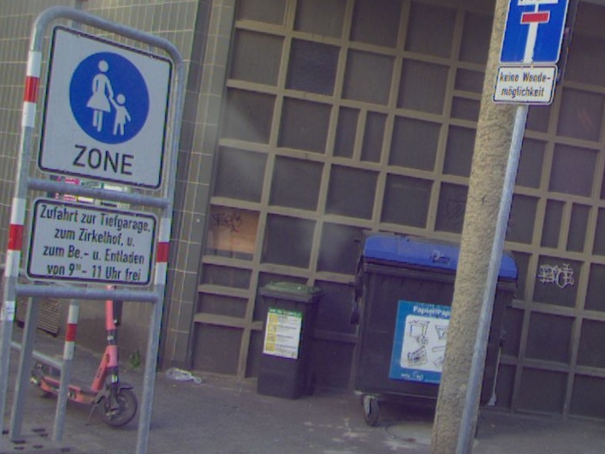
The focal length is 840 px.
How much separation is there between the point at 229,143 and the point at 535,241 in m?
2.89

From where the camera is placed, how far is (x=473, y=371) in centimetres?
522

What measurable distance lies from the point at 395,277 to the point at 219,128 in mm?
2148

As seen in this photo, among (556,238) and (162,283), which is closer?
(162,283)

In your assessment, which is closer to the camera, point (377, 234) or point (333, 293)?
point (377, 234)

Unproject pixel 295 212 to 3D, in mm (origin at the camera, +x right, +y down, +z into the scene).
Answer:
(-45, -120, 7581)

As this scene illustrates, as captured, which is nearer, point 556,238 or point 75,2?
point 556,238

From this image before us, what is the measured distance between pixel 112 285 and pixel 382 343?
3.13 meters

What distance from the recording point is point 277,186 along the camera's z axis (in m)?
7.67

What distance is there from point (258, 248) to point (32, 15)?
13.1 feet

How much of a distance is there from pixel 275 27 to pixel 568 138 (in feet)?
9.29

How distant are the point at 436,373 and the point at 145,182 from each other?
11.1ft

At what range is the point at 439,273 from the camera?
6.52m

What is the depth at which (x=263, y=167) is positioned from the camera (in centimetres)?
768

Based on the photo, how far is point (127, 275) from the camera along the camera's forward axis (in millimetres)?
3844

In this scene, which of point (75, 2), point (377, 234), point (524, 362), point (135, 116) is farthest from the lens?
point (75, 2)

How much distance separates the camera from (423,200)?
761 cm

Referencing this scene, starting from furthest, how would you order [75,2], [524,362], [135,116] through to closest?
1. [75,2]
2. [524,362]
3. [135,116]

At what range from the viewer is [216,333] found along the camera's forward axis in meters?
7.69

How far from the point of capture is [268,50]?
7597 millimetres

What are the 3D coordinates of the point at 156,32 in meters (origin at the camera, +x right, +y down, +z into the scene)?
(-1.29, -1.69, 7.96)

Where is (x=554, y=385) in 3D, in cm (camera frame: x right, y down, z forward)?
(235, 141, 760)

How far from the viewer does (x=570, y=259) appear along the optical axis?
7.53 meters
